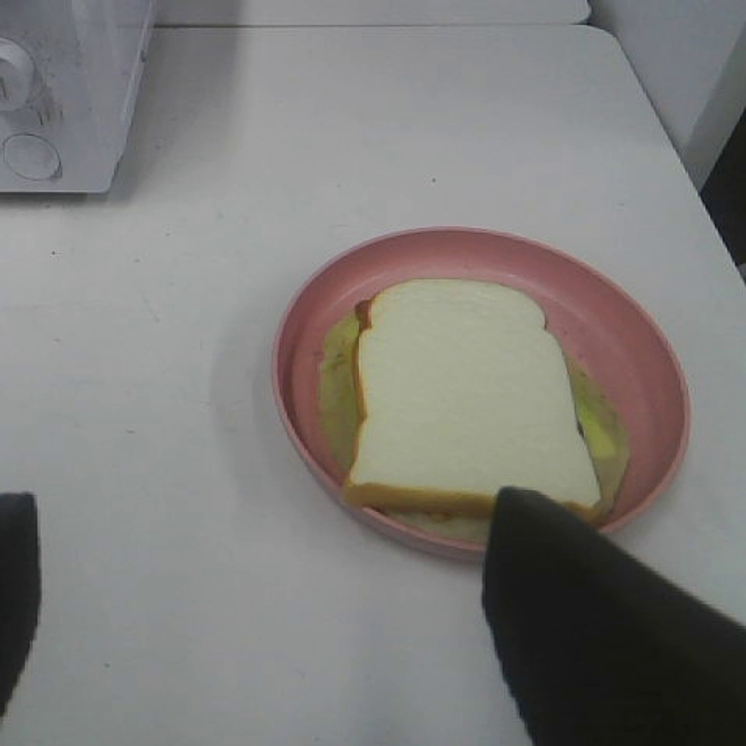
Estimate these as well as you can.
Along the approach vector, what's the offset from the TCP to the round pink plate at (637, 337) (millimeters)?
The approach depth from the fingertips to the round pink plate at (637, 337) is about 289 mm.

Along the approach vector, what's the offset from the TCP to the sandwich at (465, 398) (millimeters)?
The approach depth from the fingertips to the sandwich at (465, 398) is about 229 mm.

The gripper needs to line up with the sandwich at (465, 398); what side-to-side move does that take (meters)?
Laterally, the sandwich at (465, 398) lies away from the gripper tips by 0.100 m to the right.

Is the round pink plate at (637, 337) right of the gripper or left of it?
To bring the tool in line with the round pink plate at (637, 337), nudge it right.

